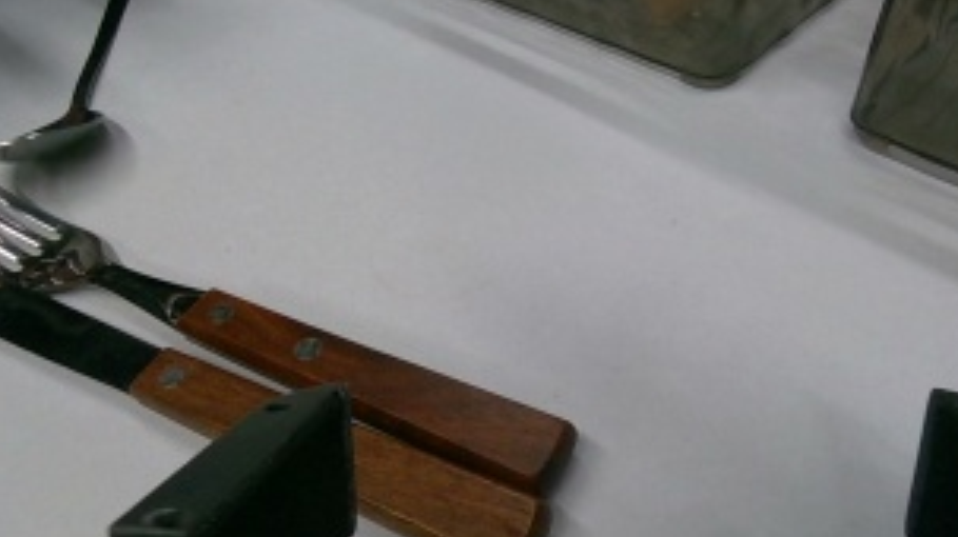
What's the minimum gripper opening that fits around the brown riveted handle near x=463, y=421?
(A) 1.4 centimeters (B) 2.7 centimeters
(A) 1.4 centimeters
distance from camera to the knife near x=456, y=513?
(A) 5.5 centimeters (B) 12.1 centimeters
(B) 12.1 centimeters
What's the distance from my viewpoint to the brown riveted handle near x=463, y=421?
(A) 13.3 centimeters (B) 23.9 centimeters
(A) 13.3 centimeters
